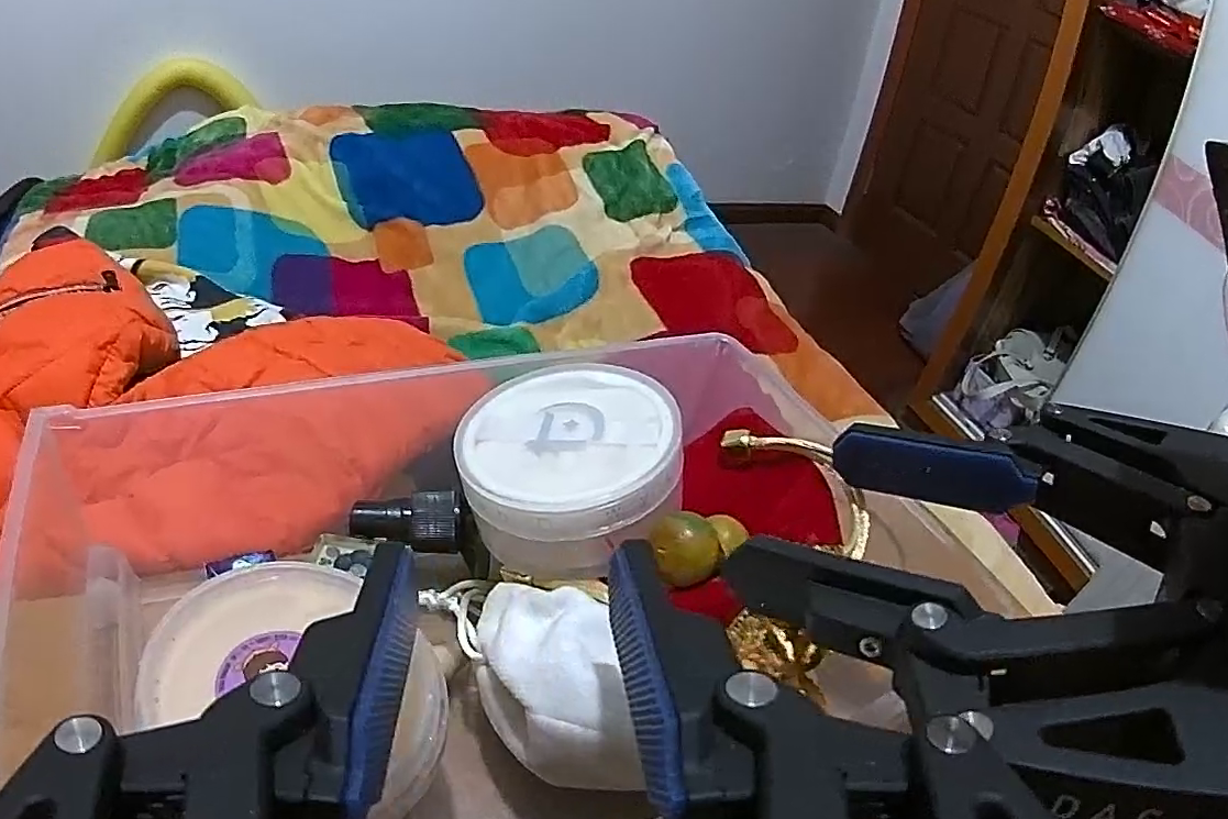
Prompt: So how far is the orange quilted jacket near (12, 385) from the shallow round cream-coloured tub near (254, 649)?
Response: distance from the orange quilted jacket near (12, 385) to the shallow round cream-coloured tub near (254, 649) is roughly 0.237 metres

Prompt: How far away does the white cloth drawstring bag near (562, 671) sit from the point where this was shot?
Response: The z-distance from the camera to the white cloth drawstring bag near (562, 671) is 0.139 metres.

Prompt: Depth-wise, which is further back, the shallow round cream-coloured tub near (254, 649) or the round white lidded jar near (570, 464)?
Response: Out of the shallow round cream-coloured tub near (254, 649) and the round white lidded jar near (570, 464), the one further from the camera is the round white lidded jar.

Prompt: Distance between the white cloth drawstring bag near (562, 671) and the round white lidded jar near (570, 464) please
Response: The straight-line distance between the white cloth drawstring bag near (562, 671) and the round white lidded jar near (570, 464) is 0.057 metres.

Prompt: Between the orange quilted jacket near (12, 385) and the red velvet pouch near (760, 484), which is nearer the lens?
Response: Comparing how far the red velvet pouch near (760, 484) and the orange quilted jacket near (12, 385) are from the camera, the nearer is the red velvet pouch.

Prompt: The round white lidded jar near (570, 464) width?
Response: The round white lidded jar near (570, 464) has a width of 0.059 metres.

